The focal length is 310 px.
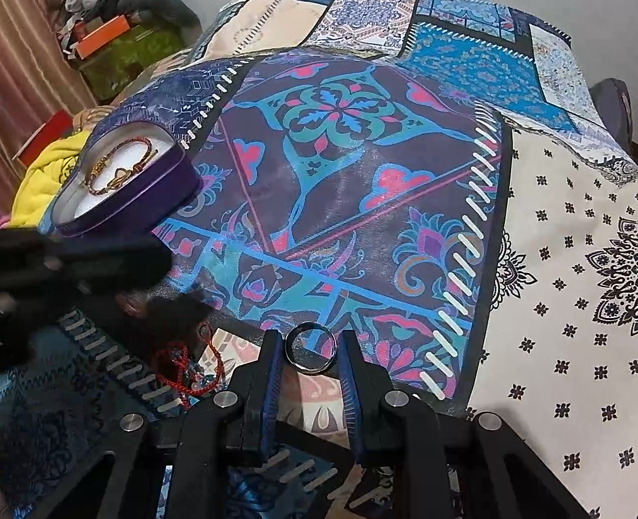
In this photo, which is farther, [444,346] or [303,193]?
[303,193]

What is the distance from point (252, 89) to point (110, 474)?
238 mm

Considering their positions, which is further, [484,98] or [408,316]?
[484,98]

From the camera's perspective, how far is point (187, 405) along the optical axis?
11.0cm

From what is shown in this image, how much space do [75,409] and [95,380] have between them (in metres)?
0.020

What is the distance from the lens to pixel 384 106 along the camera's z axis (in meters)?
0.175

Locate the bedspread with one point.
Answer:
[588,244]

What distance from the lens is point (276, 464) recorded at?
0.094m

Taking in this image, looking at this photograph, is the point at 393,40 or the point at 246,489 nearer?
the point at 246,489

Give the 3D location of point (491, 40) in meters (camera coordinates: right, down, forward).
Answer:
(0.305, -0.379, 0.368)

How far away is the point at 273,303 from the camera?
0.448 ft

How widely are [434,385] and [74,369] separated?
173 millimetres

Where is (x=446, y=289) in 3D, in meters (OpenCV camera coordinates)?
(0.058, 0.013, 0.132)

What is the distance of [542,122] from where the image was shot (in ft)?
0.868

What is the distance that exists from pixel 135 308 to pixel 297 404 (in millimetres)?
96

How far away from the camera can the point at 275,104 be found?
0.618 ft

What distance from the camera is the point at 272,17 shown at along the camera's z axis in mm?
450

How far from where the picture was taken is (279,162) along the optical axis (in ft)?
0.558
